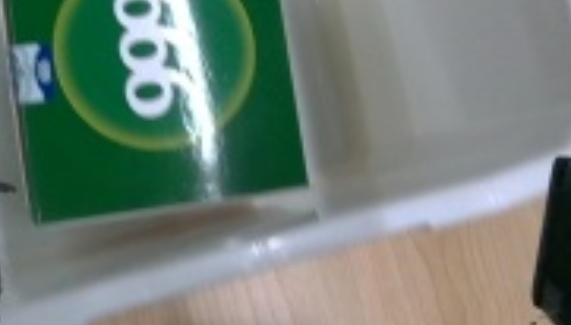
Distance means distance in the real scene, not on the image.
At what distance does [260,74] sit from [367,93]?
0.092 meters

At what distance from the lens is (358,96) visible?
27.5 centimetres

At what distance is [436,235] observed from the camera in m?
0.286

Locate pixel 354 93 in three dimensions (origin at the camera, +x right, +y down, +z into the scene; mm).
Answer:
(26, -27, 275)

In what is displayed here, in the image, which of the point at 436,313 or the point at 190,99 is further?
the point at 436,313

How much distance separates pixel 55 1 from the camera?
0.584 ft

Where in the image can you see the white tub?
(553, 93)

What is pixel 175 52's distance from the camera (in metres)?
0.185

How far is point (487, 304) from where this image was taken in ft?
0.950

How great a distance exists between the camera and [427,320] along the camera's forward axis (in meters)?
0.282

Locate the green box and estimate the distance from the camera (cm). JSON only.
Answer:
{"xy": [153, 52], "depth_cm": 18.3}

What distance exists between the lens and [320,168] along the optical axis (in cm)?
27.0

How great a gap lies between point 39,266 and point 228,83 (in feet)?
0.345

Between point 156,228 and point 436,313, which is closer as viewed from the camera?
point 156,228

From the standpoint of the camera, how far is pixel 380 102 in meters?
0.271

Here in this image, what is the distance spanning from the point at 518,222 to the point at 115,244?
0.546 ft

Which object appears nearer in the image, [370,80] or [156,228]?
[156,228]

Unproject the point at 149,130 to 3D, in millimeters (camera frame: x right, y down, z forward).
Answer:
(-37, -8, 181)

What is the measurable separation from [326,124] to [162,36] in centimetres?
10.4
